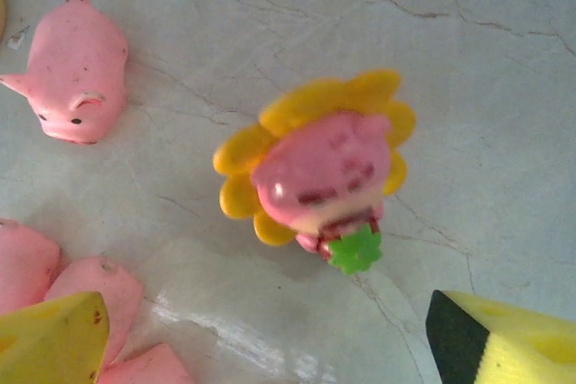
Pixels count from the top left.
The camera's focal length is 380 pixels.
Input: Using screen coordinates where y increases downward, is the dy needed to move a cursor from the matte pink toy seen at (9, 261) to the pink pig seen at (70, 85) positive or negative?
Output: negative
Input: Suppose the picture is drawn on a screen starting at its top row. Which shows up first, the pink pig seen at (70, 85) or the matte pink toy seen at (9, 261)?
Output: the pink pig
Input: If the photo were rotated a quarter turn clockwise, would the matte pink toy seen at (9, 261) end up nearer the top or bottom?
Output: top
